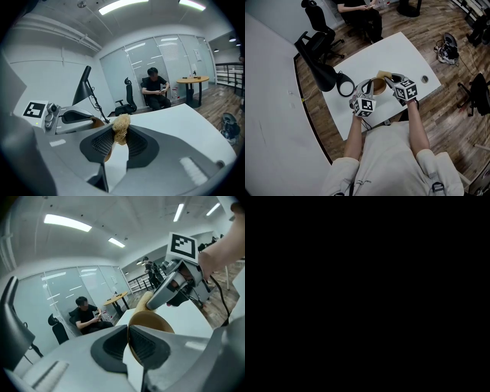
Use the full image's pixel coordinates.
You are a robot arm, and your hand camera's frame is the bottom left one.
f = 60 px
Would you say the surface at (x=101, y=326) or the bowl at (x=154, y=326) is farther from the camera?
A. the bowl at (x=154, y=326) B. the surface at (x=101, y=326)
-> B.
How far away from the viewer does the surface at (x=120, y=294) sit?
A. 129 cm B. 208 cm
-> B.
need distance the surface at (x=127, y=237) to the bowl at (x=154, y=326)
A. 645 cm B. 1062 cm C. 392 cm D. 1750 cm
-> C.
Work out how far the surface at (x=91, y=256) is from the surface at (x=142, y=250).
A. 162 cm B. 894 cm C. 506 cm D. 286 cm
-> D.
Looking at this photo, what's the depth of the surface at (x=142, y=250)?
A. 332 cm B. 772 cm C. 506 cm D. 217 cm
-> A.
